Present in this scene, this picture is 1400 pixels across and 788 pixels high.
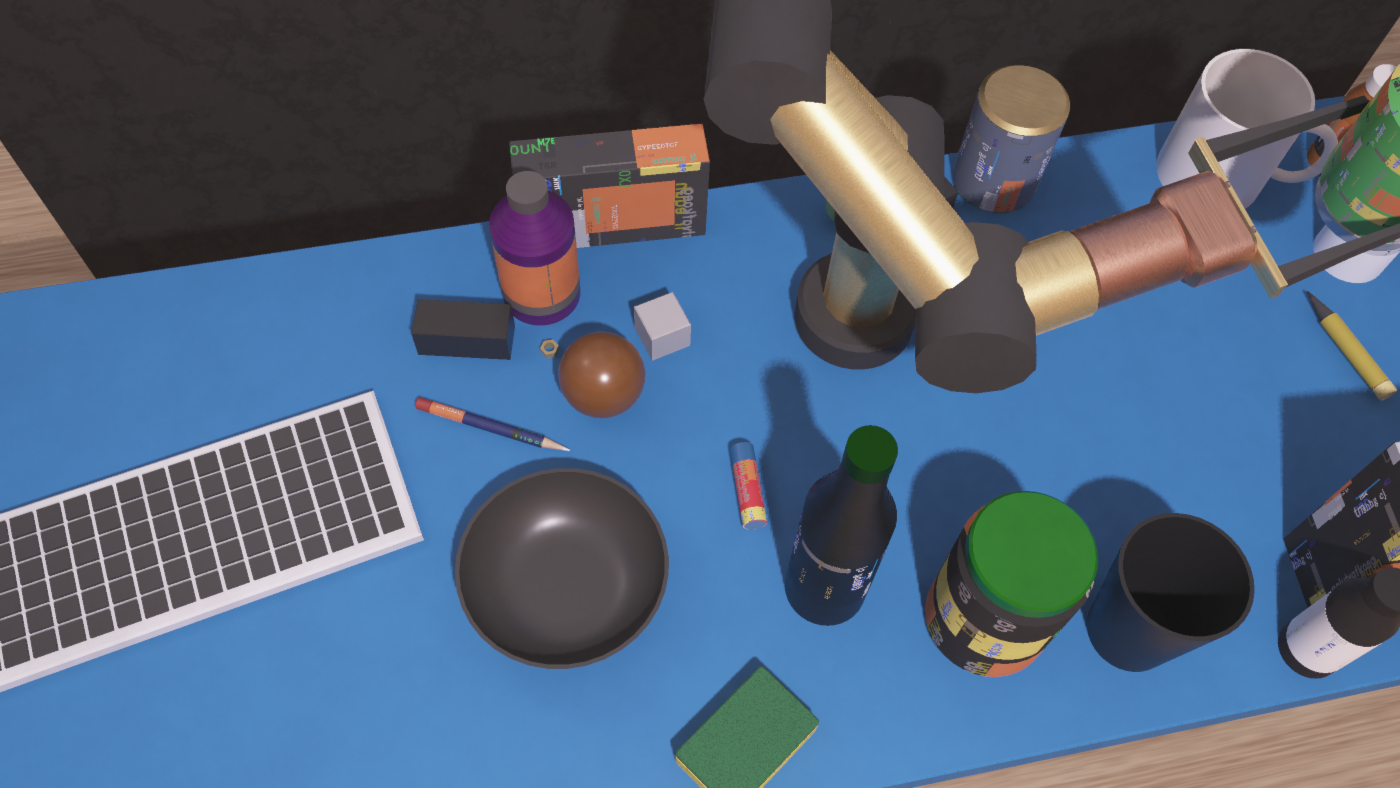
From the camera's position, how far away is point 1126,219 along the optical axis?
31.40 inches

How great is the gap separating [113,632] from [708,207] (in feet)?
1.869

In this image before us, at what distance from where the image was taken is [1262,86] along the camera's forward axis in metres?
1.086

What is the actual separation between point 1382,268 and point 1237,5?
61.3 cm

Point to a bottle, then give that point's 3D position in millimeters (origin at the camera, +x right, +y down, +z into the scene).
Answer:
(1343, 625), at (426, 153, 844)

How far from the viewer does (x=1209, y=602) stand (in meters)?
0.874

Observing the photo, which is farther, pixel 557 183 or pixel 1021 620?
pixel 557 183

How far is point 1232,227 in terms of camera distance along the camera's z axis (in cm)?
79.4

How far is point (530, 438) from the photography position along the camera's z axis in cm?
97.8

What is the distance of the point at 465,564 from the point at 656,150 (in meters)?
0.353

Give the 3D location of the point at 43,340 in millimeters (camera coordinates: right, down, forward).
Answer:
(-523, -43, 1016)

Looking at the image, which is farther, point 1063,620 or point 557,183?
point 557,183

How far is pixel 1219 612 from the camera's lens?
0.857m

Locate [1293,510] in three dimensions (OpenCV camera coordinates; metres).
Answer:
(0.456, 0.089, 0.979)

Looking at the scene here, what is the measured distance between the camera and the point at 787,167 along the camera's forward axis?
1.652 m

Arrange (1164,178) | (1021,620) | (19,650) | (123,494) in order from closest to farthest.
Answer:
(1021,620) < (19,650) < (123,494) < (1164,178)

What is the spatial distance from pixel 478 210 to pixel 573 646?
83.1cm

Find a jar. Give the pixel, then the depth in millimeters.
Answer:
(1011,583), 797 millimeters

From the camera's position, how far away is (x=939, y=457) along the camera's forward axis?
0.991m
